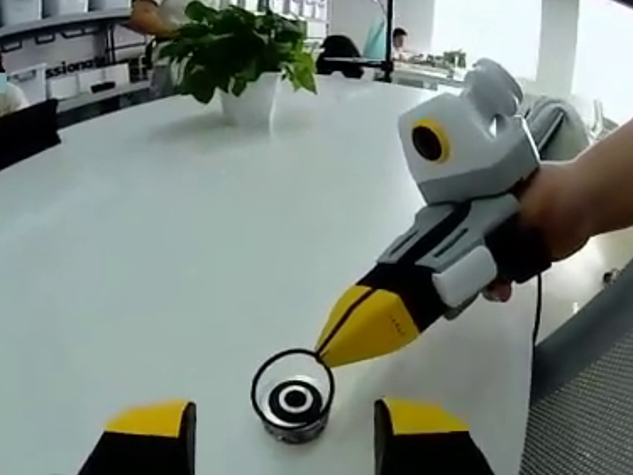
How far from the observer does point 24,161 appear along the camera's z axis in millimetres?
621

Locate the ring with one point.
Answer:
(259,391)

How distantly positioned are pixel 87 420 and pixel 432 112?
293 millimetres

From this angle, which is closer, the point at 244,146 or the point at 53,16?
the point at 244,146

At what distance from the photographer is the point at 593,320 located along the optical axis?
214mm

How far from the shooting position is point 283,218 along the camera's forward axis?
1.387ft

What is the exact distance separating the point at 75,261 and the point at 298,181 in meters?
0.326

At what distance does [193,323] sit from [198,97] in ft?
2.059

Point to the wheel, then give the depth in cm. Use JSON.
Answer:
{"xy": [295, 404], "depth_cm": 19.3}

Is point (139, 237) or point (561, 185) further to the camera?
point (139, 237)

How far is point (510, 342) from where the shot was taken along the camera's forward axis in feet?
0.865

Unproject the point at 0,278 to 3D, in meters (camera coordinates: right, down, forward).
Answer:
(-0.352, 0.045, 0.283)

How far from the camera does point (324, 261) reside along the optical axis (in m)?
0.353

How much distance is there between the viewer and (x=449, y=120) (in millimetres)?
187

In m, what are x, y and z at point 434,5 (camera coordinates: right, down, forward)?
(1.789, -3.448, 4.320)

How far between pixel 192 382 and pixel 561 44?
227.30 inches

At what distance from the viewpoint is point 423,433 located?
85 millimetres

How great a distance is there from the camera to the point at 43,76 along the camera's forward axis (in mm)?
1584
